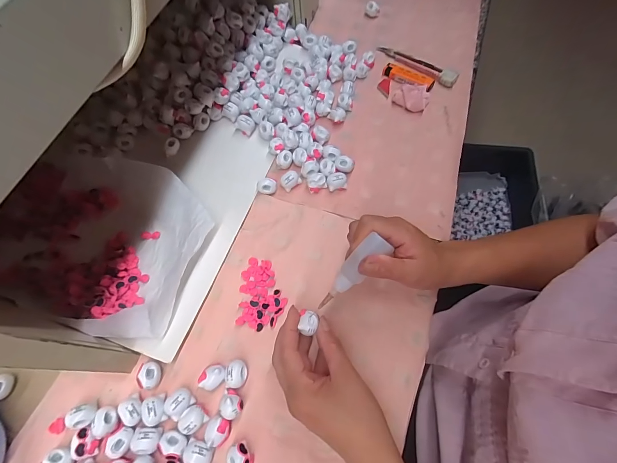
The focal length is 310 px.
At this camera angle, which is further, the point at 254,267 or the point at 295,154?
the point at 295,154

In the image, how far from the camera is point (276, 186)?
0.42 m

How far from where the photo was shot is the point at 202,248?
13.94 inches

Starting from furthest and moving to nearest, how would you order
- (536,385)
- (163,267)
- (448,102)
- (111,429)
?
(448,102), (163,267), (111,429), (536,385)

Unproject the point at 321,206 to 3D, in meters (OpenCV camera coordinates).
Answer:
(0.017, -0.032, 0.409)

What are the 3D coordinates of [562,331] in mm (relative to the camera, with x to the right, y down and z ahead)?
(190, 75, 234)

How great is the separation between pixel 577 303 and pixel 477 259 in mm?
96

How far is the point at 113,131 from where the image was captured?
45.3 cm

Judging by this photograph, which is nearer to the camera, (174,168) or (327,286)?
(327,286)

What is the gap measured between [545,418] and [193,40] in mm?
571

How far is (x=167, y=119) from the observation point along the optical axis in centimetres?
44.7

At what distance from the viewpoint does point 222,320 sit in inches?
14.02

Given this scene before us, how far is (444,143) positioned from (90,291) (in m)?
0.48

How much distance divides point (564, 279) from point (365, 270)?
16.2 centimetres

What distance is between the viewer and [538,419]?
22.2 centimetres

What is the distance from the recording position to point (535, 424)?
22.1 centimetres

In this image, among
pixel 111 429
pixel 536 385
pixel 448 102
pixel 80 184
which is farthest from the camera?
pixel 448 102

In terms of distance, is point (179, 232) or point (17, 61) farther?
point (179, 232)

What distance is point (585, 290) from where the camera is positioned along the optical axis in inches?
9.44

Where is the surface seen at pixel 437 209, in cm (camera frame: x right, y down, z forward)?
(16.3, -2.7, 39.7)

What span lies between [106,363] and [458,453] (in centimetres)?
37.2

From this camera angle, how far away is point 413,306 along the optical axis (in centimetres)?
34.8

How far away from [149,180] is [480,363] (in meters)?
0.45
